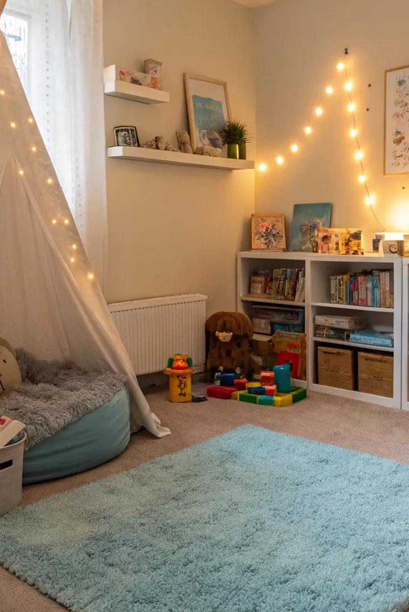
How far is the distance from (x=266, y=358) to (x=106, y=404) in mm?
1791

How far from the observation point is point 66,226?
10.1 ft

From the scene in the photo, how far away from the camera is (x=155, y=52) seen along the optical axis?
4127 mm

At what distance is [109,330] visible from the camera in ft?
10.5

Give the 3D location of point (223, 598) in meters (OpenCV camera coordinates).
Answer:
(0.05, 0.85, 1.87)

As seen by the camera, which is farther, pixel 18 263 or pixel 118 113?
pixel 118 113

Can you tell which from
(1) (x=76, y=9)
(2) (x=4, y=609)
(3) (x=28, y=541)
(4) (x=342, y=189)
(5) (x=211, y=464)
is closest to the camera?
(2) (x=4, y=609)

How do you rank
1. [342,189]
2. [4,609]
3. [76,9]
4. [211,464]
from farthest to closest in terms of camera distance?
[342,189], [76,9], [211,464], [4,609]

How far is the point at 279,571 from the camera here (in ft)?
6.60

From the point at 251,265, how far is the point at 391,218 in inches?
44.3

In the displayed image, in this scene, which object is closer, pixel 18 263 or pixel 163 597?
pixel 163 597

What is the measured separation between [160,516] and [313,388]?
2102 millimetres

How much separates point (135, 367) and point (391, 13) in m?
2.83

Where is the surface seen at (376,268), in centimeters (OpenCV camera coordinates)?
(117, -26, 430)

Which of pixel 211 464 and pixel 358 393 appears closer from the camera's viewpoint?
pixel 211 464

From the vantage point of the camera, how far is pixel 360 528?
2.30 meters

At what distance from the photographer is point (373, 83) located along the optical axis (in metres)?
4.21

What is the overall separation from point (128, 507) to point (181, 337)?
1922mm

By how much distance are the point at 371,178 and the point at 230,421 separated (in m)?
1.92

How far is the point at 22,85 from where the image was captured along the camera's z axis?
3.15 m

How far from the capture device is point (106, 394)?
116 inches

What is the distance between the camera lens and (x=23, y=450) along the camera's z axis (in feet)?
8.30

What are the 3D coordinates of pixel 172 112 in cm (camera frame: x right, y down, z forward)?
(-22, -132, 429)
